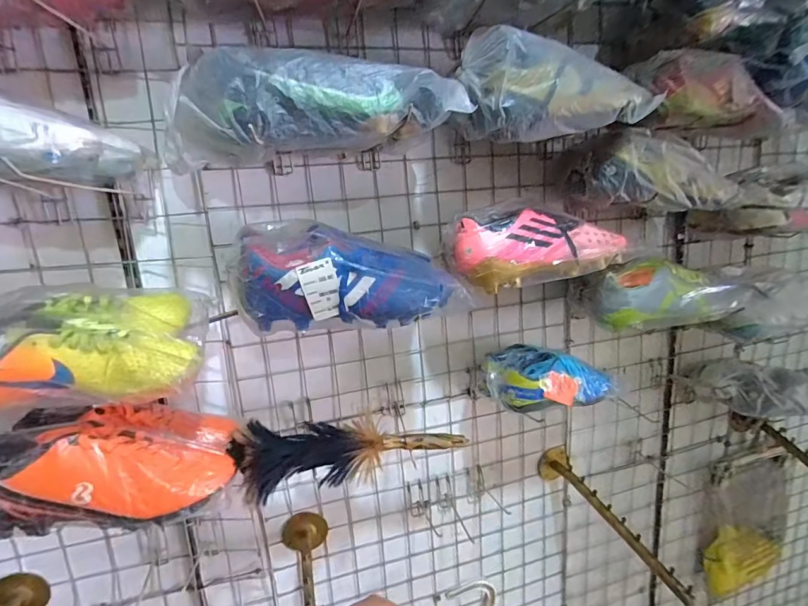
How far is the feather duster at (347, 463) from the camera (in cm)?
57.5
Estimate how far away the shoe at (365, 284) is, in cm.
52.8
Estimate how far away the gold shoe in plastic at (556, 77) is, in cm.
54.0
